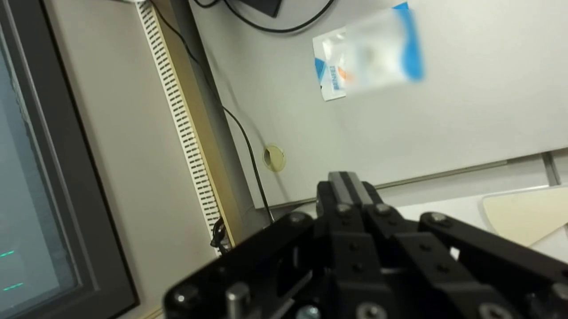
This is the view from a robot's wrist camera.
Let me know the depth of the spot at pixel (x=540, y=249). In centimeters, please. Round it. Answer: 39 centimeters
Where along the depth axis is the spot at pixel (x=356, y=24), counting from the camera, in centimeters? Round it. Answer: 68 centimeters
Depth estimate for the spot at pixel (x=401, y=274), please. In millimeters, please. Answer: 97 millimeters
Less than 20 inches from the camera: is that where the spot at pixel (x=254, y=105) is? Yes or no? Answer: no
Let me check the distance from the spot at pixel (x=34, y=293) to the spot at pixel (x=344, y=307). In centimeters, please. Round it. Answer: 66 centimeters
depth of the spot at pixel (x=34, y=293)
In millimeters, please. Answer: 538 millimeters
